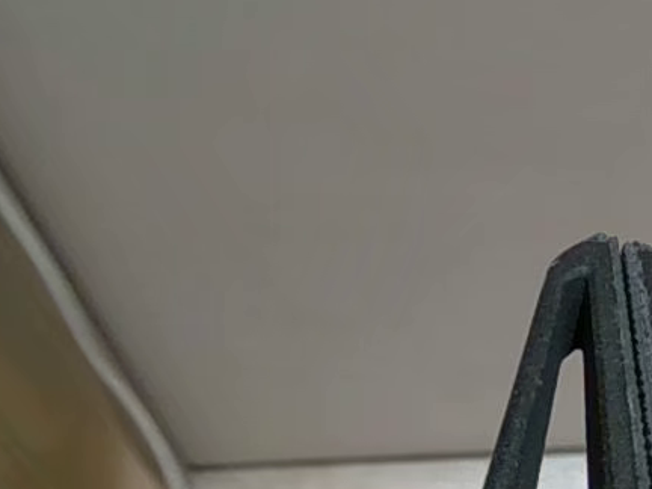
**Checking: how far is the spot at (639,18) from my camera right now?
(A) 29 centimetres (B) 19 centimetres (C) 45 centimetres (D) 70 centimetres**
C

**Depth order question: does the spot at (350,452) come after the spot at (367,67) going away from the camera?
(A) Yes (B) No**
A

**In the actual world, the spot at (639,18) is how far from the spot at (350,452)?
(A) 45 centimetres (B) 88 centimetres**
A

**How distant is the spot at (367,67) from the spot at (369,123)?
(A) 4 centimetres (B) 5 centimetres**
A

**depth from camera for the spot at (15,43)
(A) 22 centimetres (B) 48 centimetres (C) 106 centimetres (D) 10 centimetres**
B

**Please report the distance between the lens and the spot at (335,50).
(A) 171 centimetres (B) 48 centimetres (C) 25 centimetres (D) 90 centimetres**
B

